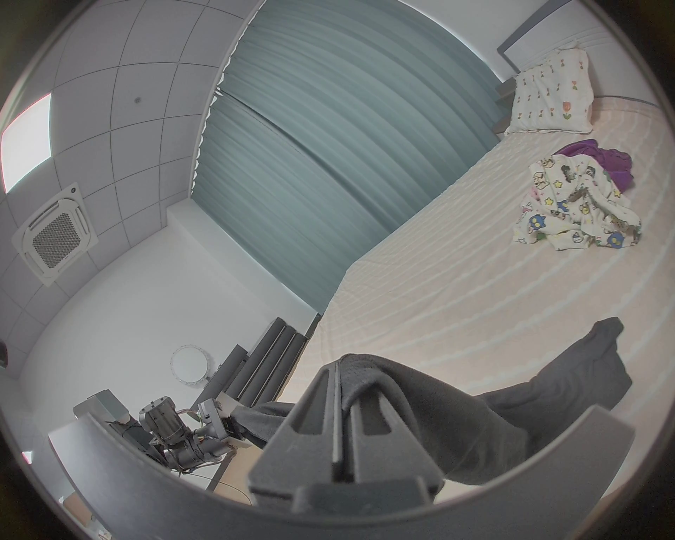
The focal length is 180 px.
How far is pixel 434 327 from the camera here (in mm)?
436

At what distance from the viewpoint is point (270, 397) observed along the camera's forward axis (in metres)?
1.845

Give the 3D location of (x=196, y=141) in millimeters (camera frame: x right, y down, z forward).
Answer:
(-1856, -1694, 1702)

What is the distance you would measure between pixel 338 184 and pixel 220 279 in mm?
2159

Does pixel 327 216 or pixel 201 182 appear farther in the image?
pixel 201 182

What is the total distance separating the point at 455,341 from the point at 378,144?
5.031 feet

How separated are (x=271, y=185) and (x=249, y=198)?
1.350 ft

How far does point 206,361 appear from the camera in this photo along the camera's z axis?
1844 millimetres

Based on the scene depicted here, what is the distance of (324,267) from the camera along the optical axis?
7.539 ft

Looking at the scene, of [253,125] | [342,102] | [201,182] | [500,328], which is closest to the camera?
[500,328]

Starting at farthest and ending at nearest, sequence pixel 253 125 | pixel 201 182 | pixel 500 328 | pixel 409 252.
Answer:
pixel 201 182 > pixel 253 125 > pixel 409 252 > pixel 500 328

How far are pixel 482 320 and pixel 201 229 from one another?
10.277 feet

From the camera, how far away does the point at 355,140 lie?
134.2cm

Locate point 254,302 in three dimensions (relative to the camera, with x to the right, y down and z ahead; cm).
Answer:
(-118.1, 46.9, 246.1)

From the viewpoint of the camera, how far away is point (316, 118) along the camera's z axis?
4.306ft

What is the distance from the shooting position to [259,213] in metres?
2.124

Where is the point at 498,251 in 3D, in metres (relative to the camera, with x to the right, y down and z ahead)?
(0.446, -0.052, 0.400)

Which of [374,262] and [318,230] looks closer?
[374,262]

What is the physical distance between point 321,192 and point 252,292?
5.334ft

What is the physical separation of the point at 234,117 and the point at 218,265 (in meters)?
1.885

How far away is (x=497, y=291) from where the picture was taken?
33.7 cm

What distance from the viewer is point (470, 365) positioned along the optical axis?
0.285m

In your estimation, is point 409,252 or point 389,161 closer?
point 409,252
